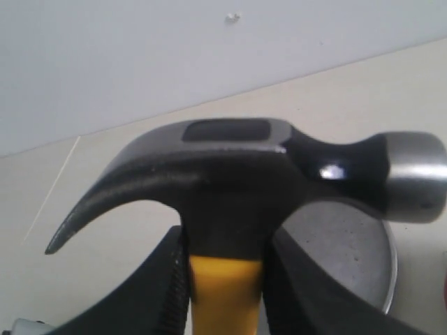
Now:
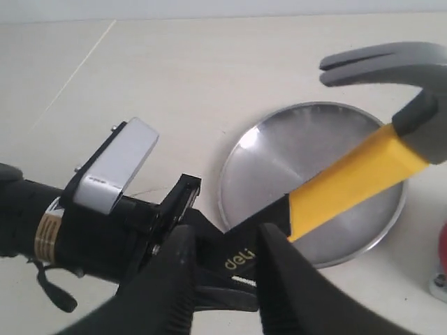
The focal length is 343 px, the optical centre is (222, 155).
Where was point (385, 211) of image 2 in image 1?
[380, 277]
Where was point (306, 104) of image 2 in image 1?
hidden
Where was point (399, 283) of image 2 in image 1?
out of view
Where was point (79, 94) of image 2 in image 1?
[55, 216]
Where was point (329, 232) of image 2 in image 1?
hidden
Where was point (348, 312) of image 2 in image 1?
on the gripper
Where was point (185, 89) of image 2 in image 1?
hidden
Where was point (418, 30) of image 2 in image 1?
[357, 80]
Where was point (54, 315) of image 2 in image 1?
out of view
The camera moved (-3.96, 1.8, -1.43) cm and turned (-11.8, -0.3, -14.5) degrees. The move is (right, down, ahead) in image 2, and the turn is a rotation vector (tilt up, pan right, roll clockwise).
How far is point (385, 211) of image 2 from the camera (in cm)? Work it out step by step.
Same point in image 1: (380, 277)
Lens distortion: small
Without the rotation = (380, 277) rotated by (11.8, 0.3, 14.5) degrees = (348, 236)
Parallax in x = 348 − 385 = -37 px
Pixels from centre = 348 − 222 = 126 px
Depth = (focal length × move right − pixels from centre × move ahead) ÷ parallax = (343 × (-3.96) − 126 × (-1.43)) ÷ (-37) = (-1358.28 − (-180.18)) ÷ (-37) = -1178.1 ÷ (-37) = 31.8 cm
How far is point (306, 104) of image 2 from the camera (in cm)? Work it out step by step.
Same point in image 1: hidden, so can't triangulate
Depth ≈ 42.9 cm
